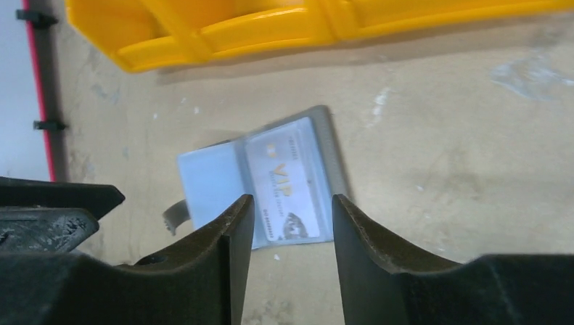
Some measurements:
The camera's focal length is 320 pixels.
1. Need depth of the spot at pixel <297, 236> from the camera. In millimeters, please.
252mm
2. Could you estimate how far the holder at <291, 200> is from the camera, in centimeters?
25.1cm
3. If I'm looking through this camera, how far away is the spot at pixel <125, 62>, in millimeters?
313mm
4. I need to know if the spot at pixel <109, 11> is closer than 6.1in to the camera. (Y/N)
N
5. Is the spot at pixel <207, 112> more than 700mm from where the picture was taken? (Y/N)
N
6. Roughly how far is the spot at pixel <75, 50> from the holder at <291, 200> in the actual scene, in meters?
0.405m
